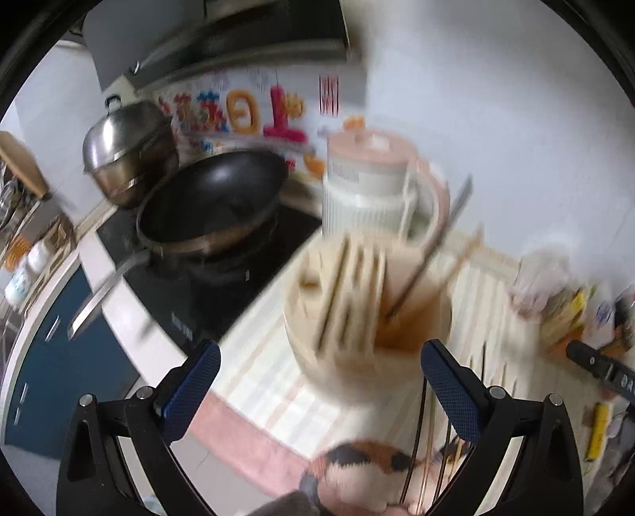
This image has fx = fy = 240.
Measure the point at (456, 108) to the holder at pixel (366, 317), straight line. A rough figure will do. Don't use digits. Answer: thirty-five centimetres
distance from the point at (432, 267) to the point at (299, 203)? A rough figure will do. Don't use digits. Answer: thirty-four centimetres
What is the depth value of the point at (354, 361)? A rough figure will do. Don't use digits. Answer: sixteen centimetres
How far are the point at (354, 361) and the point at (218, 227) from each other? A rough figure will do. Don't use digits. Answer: forty-one centimetres
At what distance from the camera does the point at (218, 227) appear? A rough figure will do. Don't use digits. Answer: forty-six centimetres
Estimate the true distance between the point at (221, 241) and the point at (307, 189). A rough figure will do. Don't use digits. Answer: thirty-one centimetres
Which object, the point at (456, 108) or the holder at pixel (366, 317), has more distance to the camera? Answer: the point at (456, 108)
